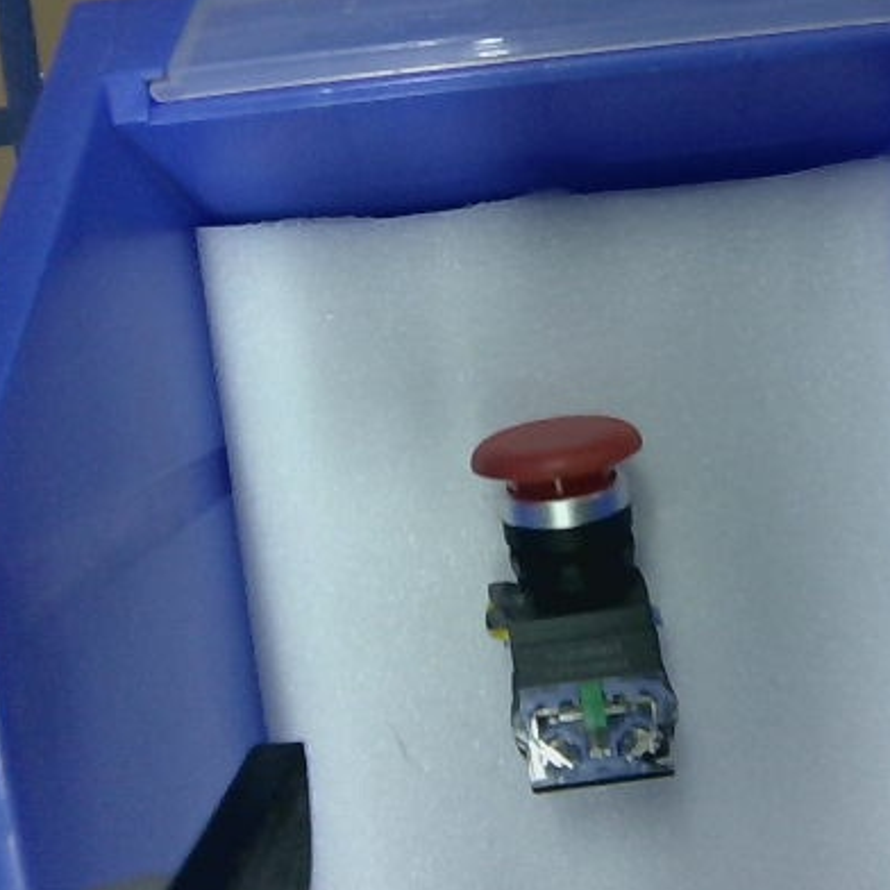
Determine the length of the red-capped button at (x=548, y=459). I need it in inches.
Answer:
approximately 1.4 inches
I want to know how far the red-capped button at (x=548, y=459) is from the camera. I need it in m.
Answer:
approximately 0.222 metres
